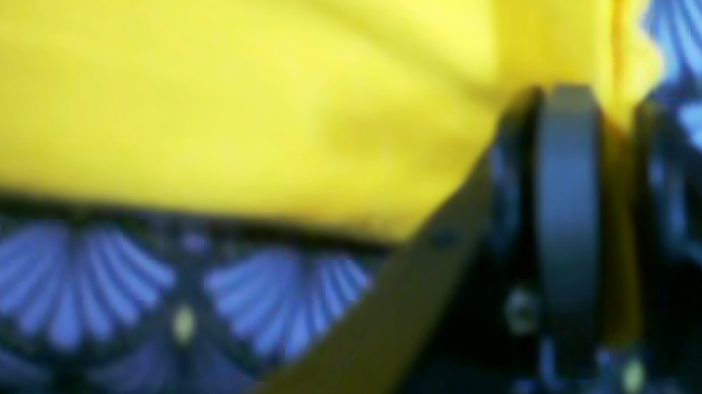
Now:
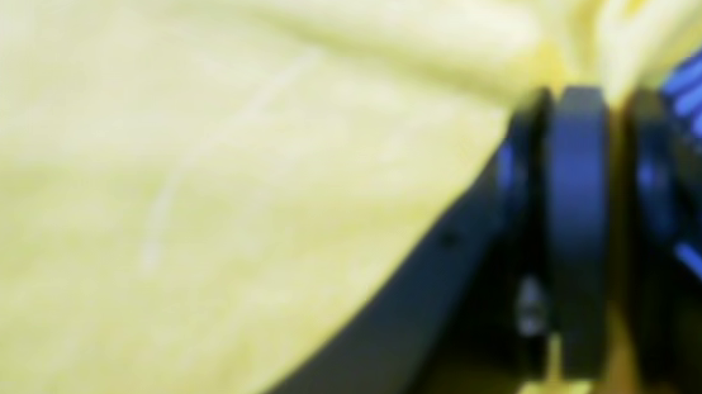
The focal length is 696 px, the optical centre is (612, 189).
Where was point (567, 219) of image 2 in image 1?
moved
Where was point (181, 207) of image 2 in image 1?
out of view
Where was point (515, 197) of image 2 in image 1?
on the gripper
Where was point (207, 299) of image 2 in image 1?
out of view
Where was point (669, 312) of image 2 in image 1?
on the gripper
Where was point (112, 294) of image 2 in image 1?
out of view
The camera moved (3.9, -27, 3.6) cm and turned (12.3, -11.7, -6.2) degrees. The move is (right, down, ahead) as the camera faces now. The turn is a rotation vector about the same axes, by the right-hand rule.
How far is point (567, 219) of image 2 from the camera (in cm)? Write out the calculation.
Match in image 1: it moved, so can't triangulate
Depth by eye: about 9.2 cm
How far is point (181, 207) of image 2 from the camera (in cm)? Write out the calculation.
Match in image 1: out of view, so can't triangulate
Depth by eye: about 13.2 cm
